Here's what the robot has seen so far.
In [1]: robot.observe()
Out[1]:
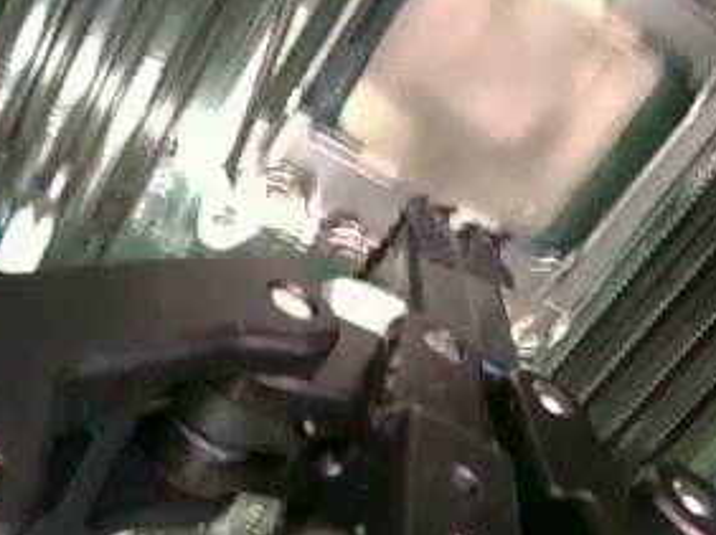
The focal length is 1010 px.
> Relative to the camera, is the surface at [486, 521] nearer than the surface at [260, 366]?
Yes.
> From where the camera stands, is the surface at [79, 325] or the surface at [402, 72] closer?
surface at [79, 325]
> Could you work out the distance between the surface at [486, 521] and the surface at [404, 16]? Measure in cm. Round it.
10
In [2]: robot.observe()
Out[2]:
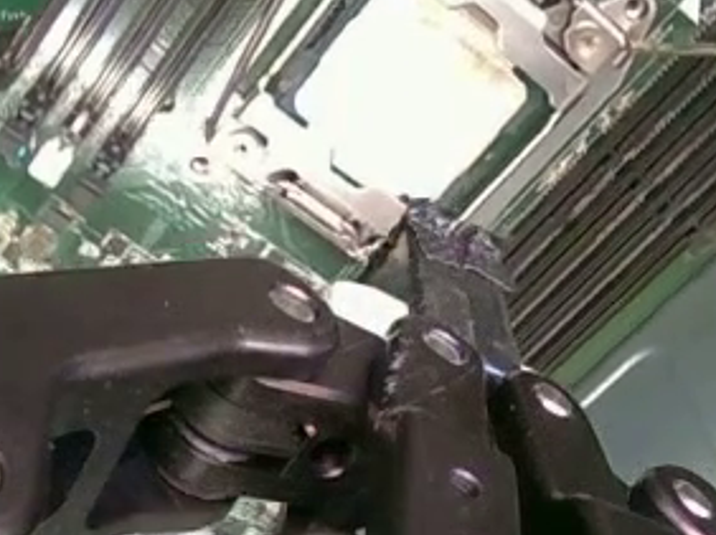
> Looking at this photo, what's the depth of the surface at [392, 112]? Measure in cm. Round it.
24
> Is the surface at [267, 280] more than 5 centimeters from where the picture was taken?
Yes.
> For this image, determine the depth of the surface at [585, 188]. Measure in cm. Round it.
25
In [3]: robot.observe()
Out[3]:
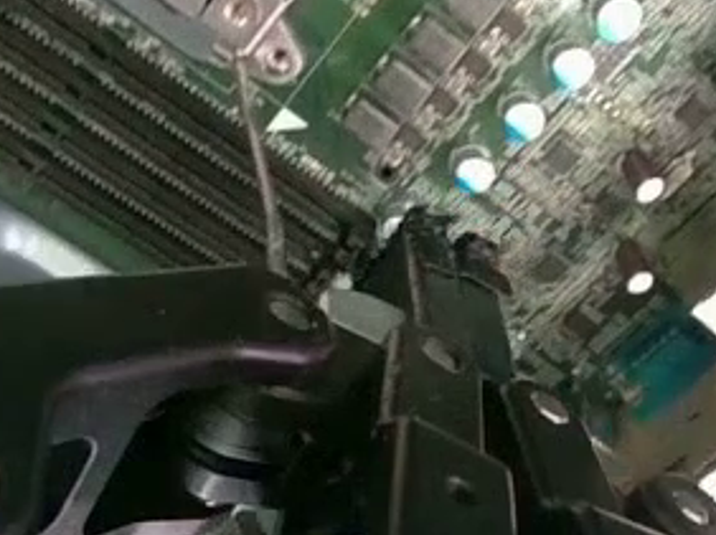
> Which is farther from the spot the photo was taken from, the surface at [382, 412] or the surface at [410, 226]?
surface at [410, 226]
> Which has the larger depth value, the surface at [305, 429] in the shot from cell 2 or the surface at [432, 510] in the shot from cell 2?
surface at [305, 429] in the shot from cell 2
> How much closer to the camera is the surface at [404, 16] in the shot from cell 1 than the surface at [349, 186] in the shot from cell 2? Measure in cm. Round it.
8
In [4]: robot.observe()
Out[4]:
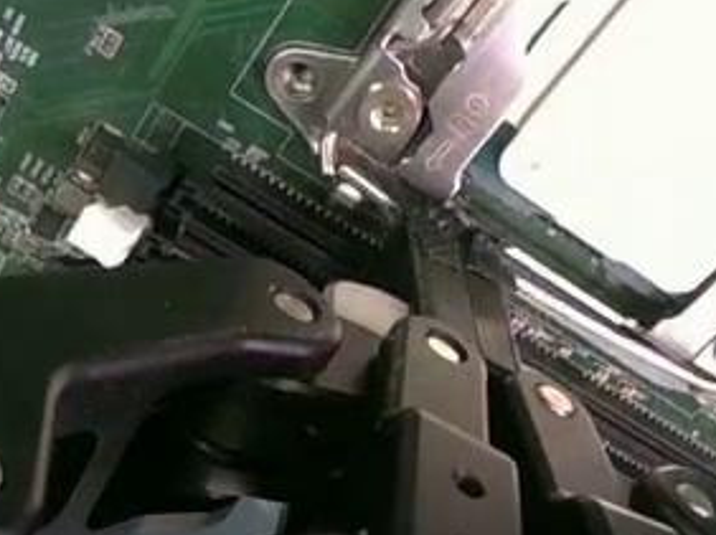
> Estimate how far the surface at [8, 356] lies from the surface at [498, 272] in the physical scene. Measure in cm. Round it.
8
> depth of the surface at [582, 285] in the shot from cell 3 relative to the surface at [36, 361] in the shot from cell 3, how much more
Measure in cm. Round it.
14
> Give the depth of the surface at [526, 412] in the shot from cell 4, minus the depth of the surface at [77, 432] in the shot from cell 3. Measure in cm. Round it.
3
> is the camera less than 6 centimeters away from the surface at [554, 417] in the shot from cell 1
No.
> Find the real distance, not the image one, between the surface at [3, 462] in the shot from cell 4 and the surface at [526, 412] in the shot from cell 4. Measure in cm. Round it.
7
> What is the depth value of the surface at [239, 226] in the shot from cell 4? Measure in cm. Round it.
16
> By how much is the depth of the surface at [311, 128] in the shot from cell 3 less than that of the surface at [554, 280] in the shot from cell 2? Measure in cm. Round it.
5
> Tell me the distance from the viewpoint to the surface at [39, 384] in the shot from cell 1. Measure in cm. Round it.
8
